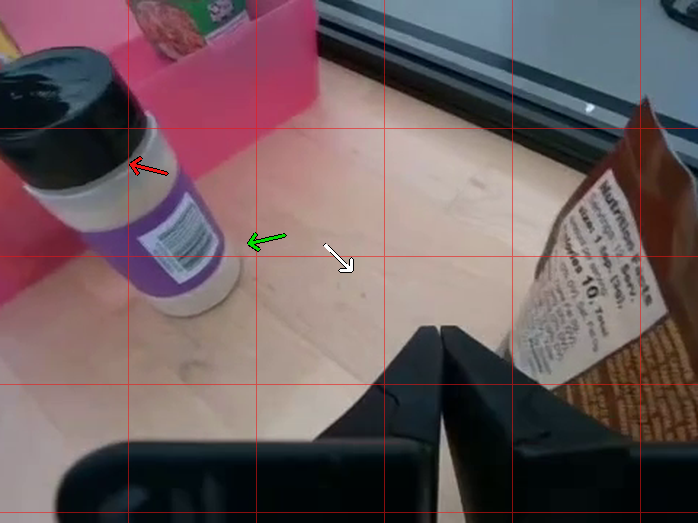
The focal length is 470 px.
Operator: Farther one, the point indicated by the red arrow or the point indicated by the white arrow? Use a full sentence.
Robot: In terms of distance to the camera, between the point indicated by the red arrow and the point indicated by the white arrow the larger belongs to the point indicated by the white arrow.
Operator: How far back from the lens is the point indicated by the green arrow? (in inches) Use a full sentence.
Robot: The camera sees the point indicated by the green arrow at a depth of 9.8 inches.
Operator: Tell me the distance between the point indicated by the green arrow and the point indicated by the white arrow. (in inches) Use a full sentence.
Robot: The real-world distance between the point indicated by the green arrow and the point indicated by the white arrow is approximately 2.3 inches.
